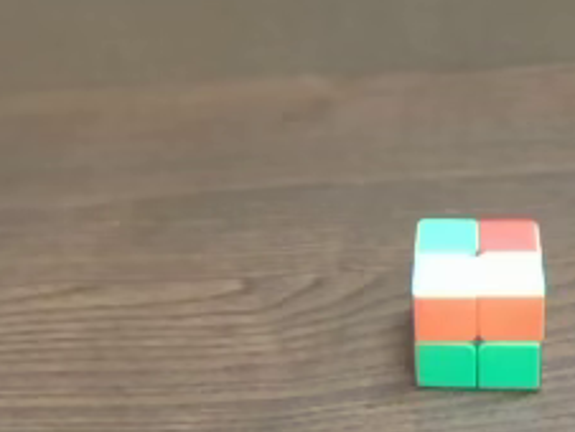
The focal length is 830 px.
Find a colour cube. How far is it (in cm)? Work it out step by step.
Location: (479, 257)
Edge pixels: (478, 222), (478, 387)
Apparent span = 387 - 222 = 165 px
True span ≈ 6.6 cm
Distance = focal length * true span / apparent span = 830 * 6.6 / 165 = 33.2 cm
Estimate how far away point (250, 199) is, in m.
0.468
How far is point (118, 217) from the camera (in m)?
0.462
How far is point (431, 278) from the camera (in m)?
0.315
